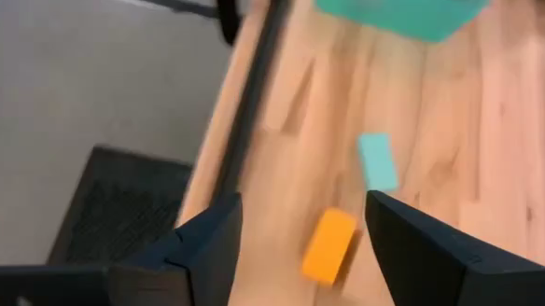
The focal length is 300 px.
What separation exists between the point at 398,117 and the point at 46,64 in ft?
4.878

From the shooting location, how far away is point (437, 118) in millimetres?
338

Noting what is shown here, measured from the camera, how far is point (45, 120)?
1.201 meters

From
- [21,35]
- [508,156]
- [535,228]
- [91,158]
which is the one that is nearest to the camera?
[535,228]

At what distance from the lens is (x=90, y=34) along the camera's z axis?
4.377 ft

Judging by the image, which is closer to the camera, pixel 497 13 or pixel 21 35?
pixel 497 13

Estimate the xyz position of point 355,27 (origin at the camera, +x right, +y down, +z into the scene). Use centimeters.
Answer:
(10.2, -15.5, 37.2)

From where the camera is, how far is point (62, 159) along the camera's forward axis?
1.154 metres

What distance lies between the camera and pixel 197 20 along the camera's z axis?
1.368 m

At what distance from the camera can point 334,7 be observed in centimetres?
36.0

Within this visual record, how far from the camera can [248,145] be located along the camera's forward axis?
0.320 m

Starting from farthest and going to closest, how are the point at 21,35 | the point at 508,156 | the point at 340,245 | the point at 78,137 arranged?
the point at 21,35, the point at 78,137, the point at 508,156, the point at 340,245

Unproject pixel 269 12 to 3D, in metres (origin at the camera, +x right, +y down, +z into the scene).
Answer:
(-0.004, -0.169, 0.364)

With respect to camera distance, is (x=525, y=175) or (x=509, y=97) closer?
(x=525, y=175)

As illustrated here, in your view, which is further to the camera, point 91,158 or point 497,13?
point 91,158

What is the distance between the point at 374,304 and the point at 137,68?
4.288 ft

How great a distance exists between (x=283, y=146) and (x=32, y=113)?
4.354ft

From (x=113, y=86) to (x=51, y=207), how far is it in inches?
20.52

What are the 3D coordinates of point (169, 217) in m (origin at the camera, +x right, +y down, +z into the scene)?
(-0.187, 0.118, 0.549)

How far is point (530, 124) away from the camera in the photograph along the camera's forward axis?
33.9 centimetres

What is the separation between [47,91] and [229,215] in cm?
149.7

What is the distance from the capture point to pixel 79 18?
136.0 centimetres

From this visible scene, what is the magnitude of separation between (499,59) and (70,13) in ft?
5.385
